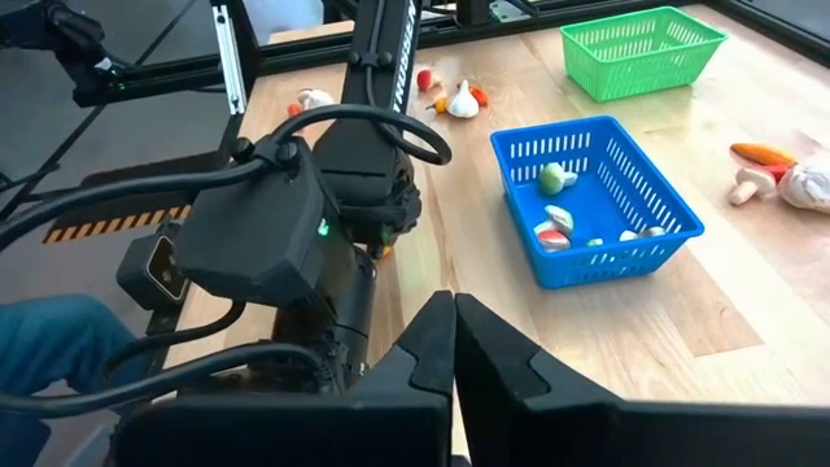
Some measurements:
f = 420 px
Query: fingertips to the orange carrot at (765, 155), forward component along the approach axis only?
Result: 296 millimetres
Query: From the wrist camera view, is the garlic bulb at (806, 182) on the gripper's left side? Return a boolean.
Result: False
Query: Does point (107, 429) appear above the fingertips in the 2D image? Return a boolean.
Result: False
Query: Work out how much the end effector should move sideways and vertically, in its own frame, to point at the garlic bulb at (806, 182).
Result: Right: 297 millimetres / down: 21 millimetres
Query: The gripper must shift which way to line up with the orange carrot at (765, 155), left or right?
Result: Right
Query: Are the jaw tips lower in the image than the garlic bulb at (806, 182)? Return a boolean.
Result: True
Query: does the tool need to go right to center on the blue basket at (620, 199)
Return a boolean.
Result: True
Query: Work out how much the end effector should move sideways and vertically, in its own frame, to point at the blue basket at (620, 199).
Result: Right: 166 millimetres / down: 42 millimetres
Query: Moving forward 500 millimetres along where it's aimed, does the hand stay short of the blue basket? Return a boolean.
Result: False
